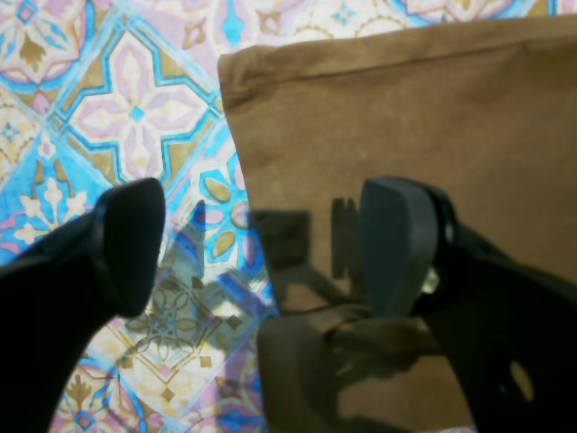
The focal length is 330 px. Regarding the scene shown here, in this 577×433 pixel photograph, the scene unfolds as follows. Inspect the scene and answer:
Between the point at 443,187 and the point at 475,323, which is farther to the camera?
the point at 443,187

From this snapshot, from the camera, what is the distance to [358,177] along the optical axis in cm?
18.4

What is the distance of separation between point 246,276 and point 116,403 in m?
0.124

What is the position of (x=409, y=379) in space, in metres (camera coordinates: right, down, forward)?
(0.069, 0.093, 0.188)

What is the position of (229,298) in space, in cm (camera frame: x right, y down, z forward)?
(-3.5, 4.9, 19.4)

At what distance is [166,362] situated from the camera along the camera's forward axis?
201 millimetres

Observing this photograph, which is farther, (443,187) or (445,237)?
(443,187)

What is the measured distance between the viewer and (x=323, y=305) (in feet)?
0.614

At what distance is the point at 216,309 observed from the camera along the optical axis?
0.641ft

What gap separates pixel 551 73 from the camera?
0.169 m

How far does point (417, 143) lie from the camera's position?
0.585ft

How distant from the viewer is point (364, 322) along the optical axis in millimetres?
180

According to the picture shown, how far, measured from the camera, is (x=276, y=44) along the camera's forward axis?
0.595 feet

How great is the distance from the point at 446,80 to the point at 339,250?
0.103 m

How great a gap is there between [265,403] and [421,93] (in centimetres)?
19.6

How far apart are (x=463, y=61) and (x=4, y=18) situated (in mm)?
265

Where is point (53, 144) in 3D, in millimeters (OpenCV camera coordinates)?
(-145, -44, 194)

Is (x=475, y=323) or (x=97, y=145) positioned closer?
(x=475, y=323)

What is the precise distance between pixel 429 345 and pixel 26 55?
11.49 inches

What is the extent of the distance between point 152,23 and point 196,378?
213mm

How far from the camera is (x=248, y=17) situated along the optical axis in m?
0.180
